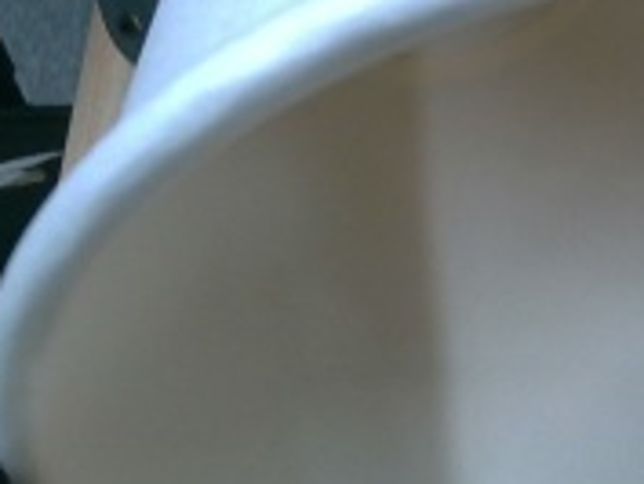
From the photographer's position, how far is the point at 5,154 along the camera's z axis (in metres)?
0.450

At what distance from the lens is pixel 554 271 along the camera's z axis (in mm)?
96

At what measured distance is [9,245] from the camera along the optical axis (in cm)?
35.0

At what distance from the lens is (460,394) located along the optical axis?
9.5cm

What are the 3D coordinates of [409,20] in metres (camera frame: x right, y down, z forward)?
(0.004, -0.011, 0.037)

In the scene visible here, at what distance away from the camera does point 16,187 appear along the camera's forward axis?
1.225 ft

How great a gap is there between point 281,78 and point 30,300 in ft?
0.068

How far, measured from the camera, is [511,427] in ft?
0.305

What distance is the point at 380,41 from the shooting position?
0.125ft

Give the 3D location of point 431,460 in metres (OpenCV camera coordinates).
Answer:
(0.013, 0.025, 0.092)

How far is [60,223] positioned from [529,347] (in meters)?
0.064

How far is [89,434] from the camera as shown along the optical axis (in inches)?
2.55

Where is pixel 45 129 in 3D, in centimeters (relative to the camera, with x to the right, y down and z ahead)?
(-14.4, -6.1, 45.5)

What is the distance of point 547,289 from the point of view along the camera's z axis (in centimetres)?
9.5
